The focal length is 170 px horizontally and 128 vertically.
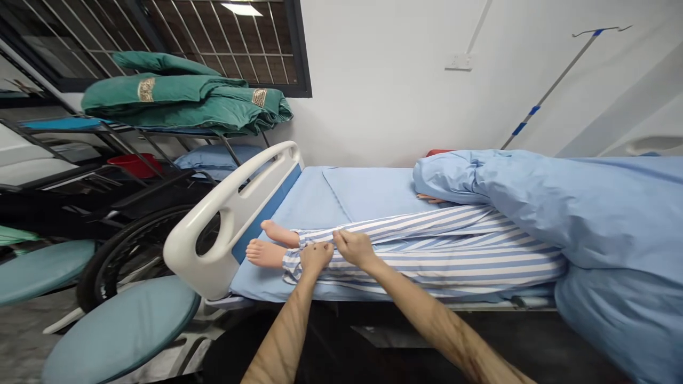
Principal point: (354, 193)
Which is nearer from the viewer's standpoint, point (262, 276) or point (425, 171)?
point (262, 276)

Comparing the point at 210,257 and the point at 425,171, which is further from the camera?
the point at 425,171

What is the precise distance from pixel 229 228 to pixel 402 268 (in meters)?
0.500

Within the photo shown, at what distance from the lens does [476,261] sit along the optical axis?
45.1 centimetres

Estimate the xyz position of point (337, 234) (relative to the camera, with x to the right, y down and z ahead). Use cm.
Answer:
(-3.6, 11.8, 36.0)

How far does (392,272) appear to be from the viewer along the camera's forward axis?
326mm

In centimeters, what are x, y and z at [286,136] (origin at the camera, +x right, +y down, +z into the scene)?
(-55.2, -60.0, 135.5)

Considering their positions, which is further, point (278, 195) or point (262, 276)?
point (278, 195)

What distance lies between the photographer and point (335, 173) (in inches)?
40.88

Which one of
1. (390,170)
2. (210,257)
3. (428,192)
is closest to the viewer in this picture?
(210,257)

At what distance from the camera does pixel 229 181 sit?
0.468 m

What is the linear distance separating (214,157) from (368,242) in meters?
1.440

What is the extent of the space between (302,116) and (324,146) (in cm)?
32.5

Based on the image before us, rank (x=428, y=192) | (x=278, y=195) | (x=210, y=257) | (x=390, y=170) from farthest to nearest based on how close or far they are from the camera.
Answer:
(x=390, y=170)
(x=428, y=192)
(x=278, y=195)
(x=210, y=257)

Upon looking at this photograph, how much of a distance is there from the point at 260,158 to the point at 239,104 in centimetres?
59.8

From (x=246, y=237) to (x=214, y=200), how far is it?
19.6 cm

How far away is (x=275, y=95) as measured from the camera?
1.039 m

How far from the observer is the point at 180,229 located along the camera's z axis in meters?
0.350

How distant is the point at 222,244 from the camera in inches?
17.69

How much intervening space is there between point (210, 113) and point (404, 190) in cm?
107.7

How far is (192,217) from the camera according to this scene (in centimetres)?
36.9

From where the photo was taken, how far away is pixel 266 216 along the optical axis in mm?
643

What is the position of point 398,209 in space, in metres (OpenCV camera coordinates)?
(0.206, 0.106, 0.777)
